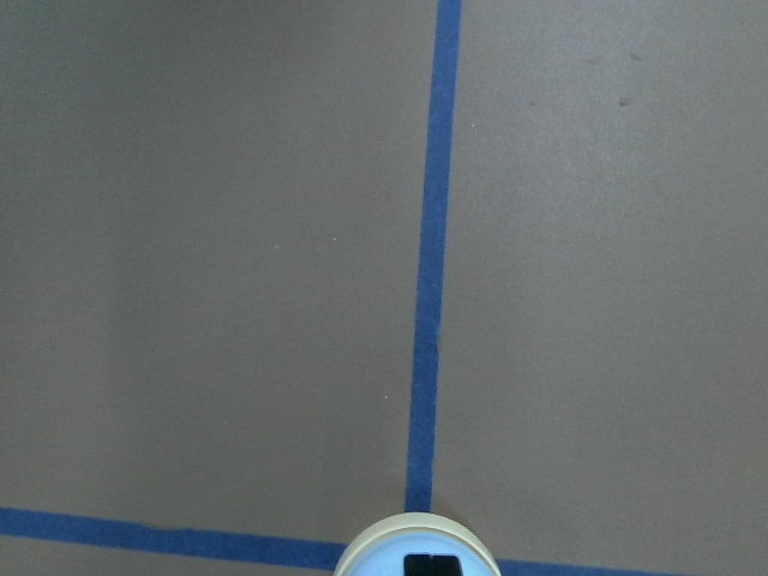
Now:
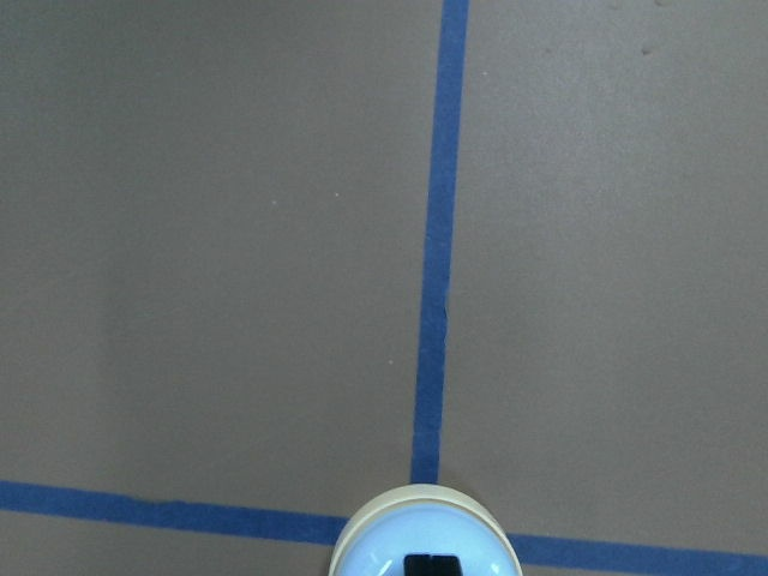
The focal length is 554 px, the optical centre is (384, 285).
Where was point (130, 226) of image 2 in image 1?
[142, 270]
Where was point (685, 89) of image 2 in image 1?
[661, 138]
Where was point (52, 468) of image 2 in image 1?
[69, 498]
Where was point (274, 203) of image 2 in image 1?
[276, 248]
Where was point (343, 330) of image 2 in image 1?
[341, 367]
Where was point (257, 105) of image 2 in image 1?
[260, 156]
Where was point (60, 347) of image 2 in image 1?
[77, 384]
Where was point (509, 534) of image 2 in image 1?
[498, 560]
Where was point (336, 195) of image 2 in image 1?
[334, 240]
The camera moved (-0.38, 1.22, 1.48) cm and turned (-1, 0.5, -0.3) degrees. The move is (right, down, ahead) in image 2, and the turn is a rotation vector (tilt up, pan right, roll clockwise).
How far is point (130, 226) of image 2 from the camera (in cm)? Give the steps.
In image 1: (142, 270)
Lens distortion: small
Corrected for the turn = (142, 270) rotated by (1, -0.5, 0.3) degrees = (136, 259)
Parallax in y = 259 - 226 = 33 px
Pixels from centre = 259 - 285 = -26 px
Depth = (focal length · move down - pixels from centre · move ahead) / parallax = (554 · 1.22 - (-26) · 1.48) / 33 = (675.88 - (-38.48)) / 33 = 714.36 / 33 = 21.6 cm
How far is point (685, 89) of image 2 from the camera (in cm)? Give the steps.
In image 1: (661, 138)
Lens distortion: small
Corrected for the turn = (661, 138) rotated by (1, -0.5, 0.3) degrees = (657, 130)
Parallax in y = 130 - 89 = 41 px
Pixels from centre = 130 - 285 = -155 px
Depth = (focal length · move down - pixels from centre · move ahead) / parallax = (554 · 1.22 - (-155) · 1.48) / 41 = (675.88 - (-229.4)) / 41 = 905.28 / 41 = 22.1 cm
